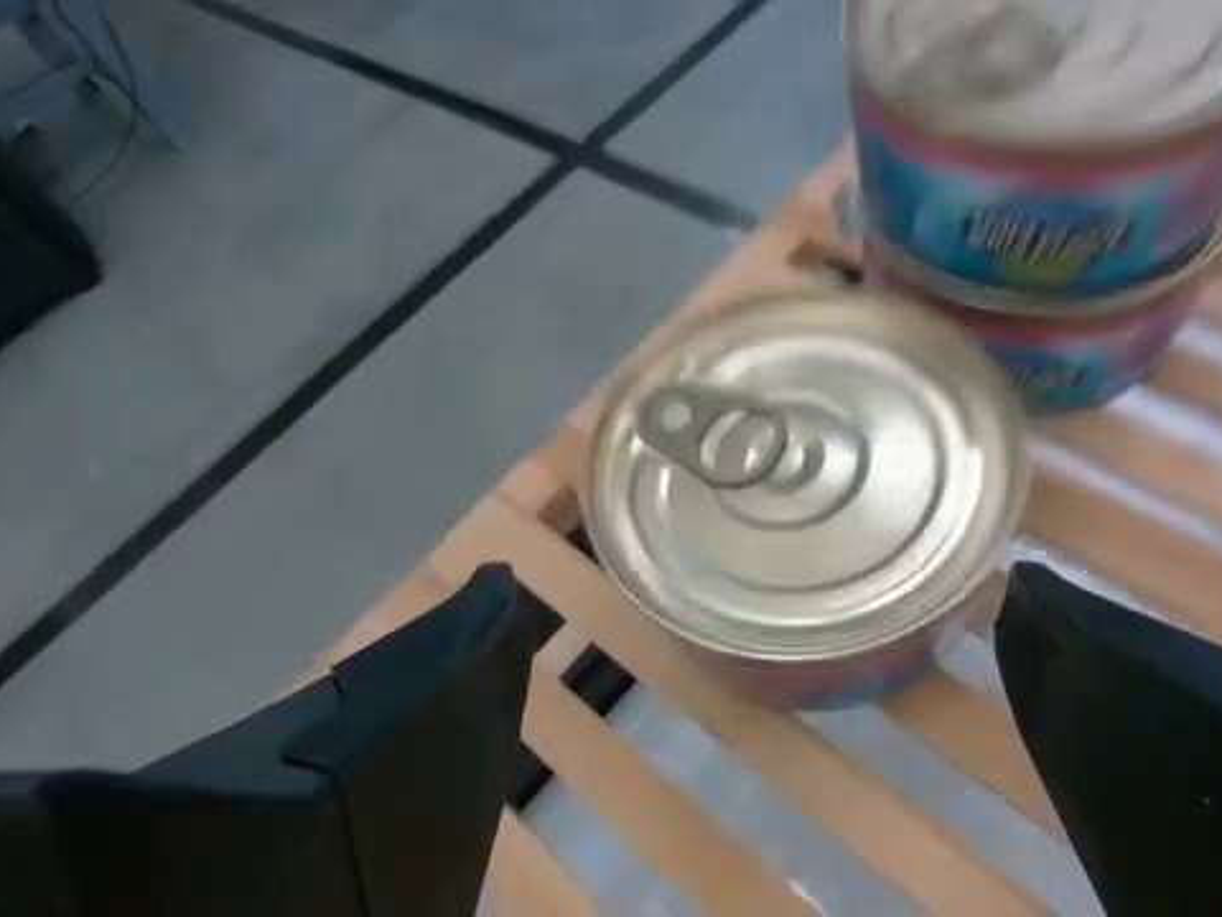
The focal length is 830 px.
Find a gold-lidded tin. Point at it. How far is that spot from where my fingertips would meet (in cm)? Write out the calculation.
Where the fingertips would meet: pixel (763, 611), depth: about 11.0 cm
Gold-lidded tin: pixel (805, 492), depth: about 14.5 cm
Ahead = object depth - fingertip depth = 14.5 - 11.0 = 3.5 cm
Right of the fingertips: about 1.1 cm
Down from the fingertips: about -1.4 cm
Distance = sqrt(ahead^2 + right^2 + down^2) = sqrt(3.5^2 + 1.1^2 + (-1.4)^2) = 3.9 cm
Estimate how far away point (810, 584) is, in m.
0.14
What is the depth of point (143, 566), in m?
1.49
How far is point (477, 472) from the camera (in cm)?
148.3
